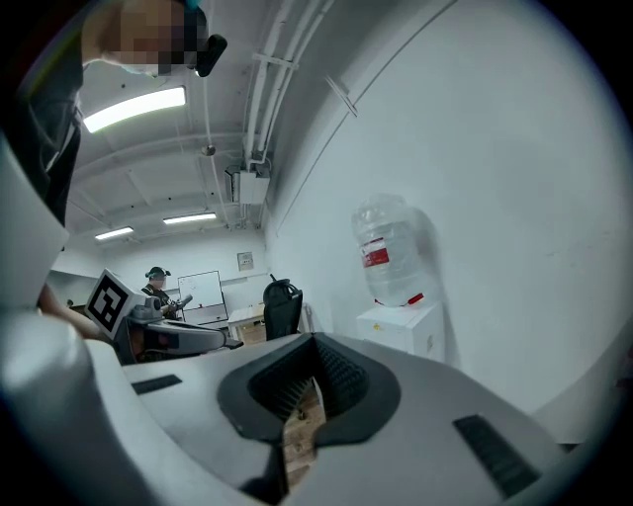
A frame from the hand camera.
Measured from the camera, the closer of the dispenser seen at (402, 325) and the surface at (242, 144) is the dispenser seen at (402, 325).
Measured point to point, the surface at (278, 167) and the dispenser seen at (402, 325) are 288 centimetres apart.
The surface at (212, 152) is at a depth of 147 centimetres.
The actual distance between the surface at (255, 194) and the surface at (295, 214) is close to 130 centimetres.
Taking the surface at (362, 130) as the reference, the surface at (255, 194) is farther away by 193 centimetres.
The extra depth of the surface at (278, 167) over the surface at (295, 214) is 41 centimetres.
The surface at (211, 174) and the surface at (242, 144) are 108 centimetres apart.
